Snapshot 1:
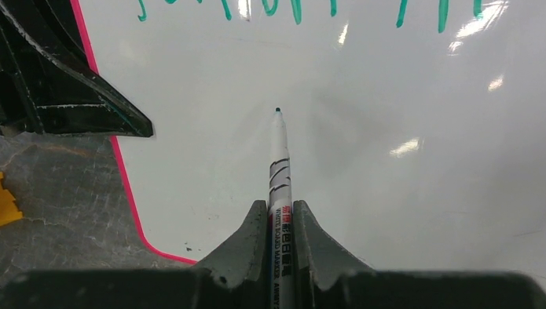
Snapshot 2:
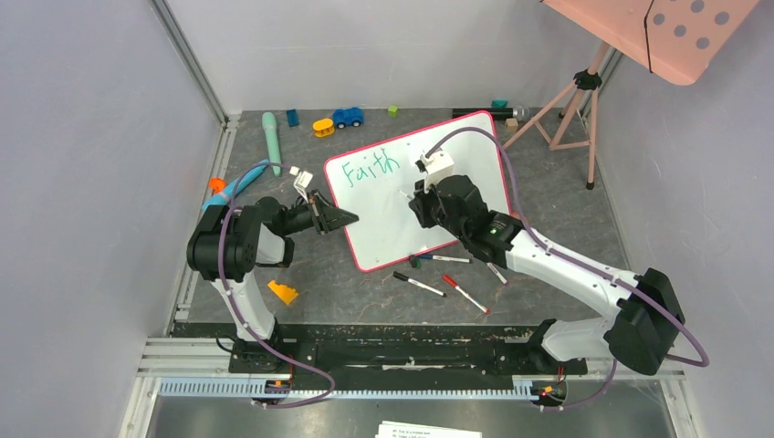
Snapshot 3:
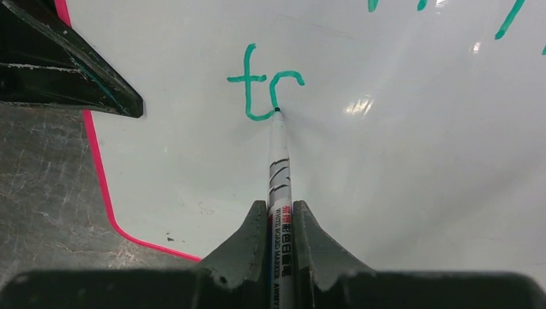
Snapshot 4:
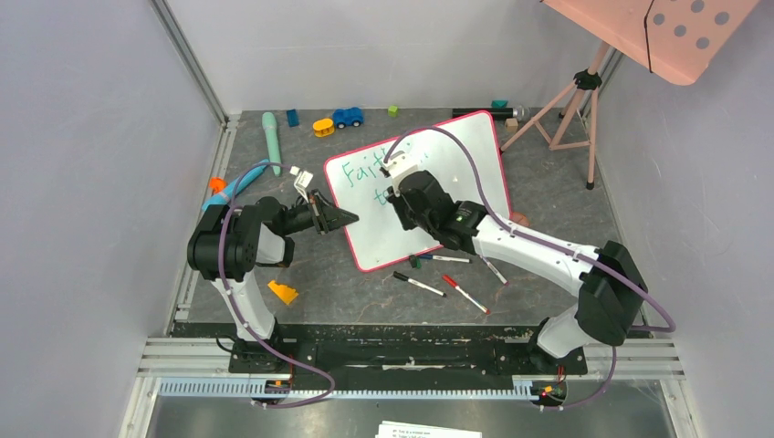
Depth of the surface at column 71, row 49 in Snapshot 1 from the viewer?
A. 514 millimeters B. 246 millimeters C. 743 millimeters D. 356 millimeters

B

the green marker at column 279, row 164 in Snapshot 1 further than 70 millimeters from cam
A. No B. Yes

B

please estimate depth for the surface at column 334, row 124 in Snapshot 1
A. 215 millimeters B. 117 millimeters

A

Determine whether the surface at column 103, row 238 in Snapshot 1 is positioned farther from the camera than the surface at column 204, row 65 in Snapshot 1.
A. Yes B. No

A

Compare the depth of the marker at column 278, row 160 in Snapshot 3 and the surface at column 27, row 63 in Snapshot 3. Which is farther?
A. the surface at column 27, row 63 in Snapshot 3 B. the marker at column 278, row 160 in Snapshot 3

A

